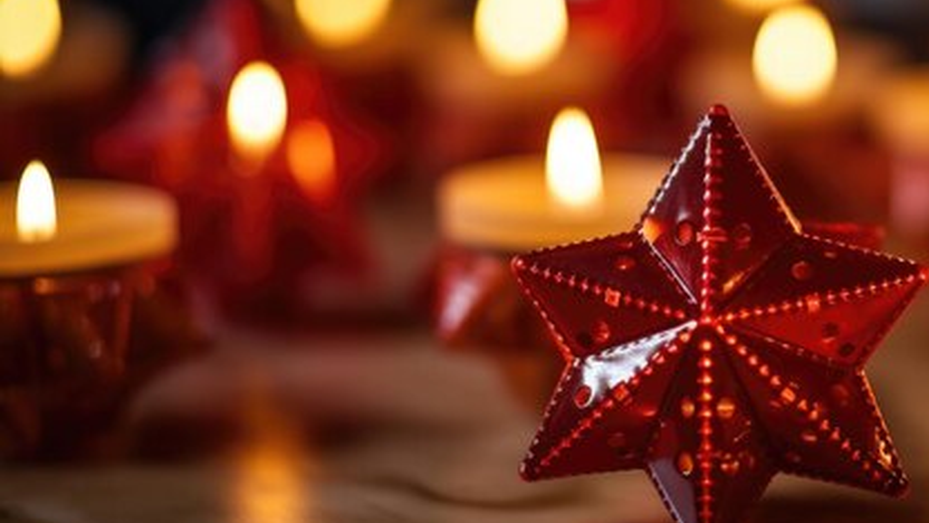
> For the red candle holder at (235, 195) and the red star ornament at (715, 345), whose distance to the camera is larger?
the red candle holder
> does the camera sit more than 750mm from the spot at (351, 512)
no
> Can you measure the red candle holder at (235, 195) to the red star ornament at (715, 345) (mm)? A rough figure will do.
136mm
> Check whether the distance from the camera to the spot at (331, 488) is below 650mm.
yes
